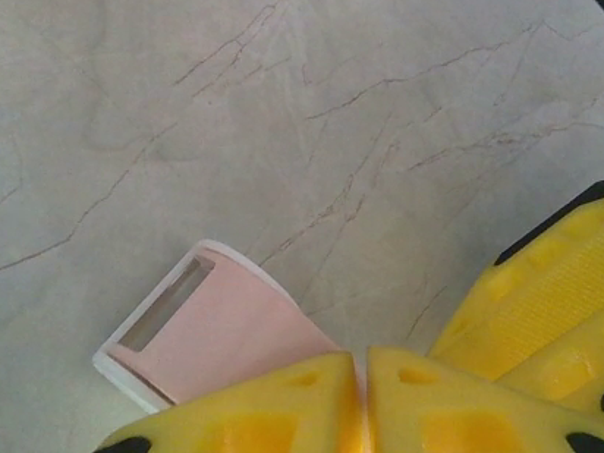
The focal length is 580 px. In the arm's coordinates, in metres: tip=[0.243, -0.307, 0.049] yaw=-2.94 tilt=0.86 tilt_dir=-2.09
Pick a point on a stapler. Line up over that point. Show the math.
Stapler: pixel (220, 327)
Going straight down, the gripper lands at: (250, 348)
Gap right in the image ~ -0.020 m
Gap up in the image ~ 0.009 m
Image right, in the arm's axes = (cos(yaw), sin(yaw)) = (cos(-2.94), sin(-2.94)) = (-0.980, -0.200)
Image up, in the arm's axes = (-sin(yaw), cos(yaw)) = (0.200, -0.980)
Move = gap right * image right + gap up * image up = -0.020 * (-0.980, -0.200) + 0.009 * (0.200, -0.980) = (0.021, -0.005) m
Target = tip + move = (0.243, -0.307) + (0.021, -0.005) = (0.264, -0.312) m
Length of the move = sqrt(0.021**2 + (-0.005)**2) = 0.022 m
Already lined up (within 0.02 m)? 0.022 >= 0.02, so no
